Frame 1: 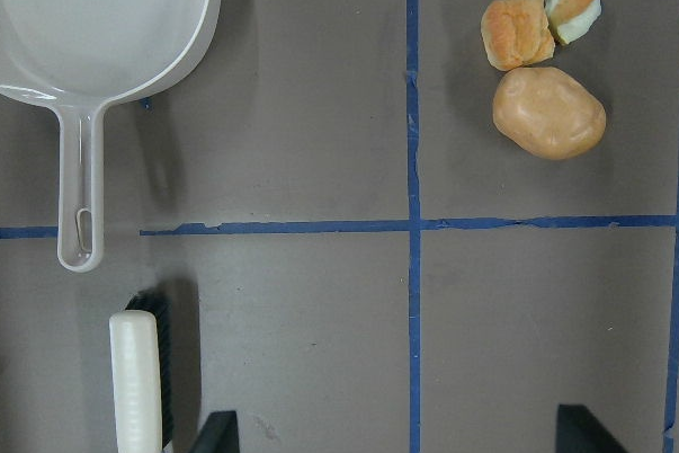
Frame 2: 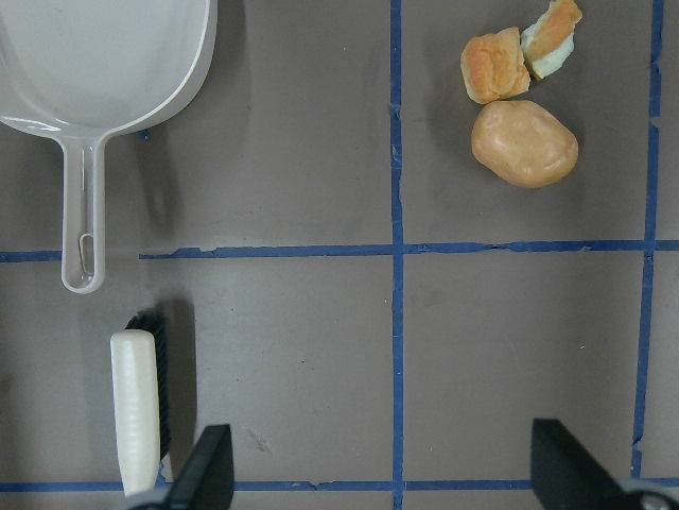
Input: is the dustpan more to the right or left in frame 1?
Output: Left
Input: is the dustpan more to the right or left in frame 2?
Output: Left
